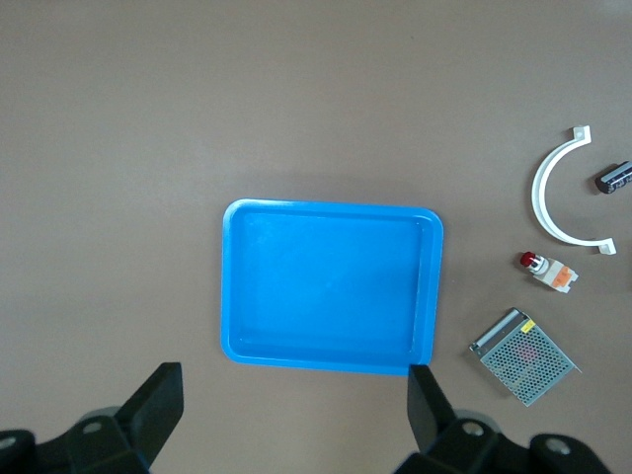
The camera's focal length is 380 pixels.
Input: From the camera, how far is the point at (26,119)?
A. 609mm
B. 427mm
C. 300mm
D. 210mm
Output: A
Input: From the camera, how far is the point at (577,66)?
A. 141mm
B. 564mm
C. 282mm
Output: B
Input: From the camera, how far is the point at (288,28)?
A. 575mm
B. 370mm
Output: A
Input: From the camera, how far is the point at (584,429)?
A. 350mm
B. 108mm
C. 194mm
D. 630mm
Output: D
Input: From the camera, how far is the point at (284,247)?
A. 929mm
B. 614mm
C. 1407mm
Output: B
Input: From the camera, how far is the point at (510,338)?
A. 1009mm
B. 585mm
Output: B
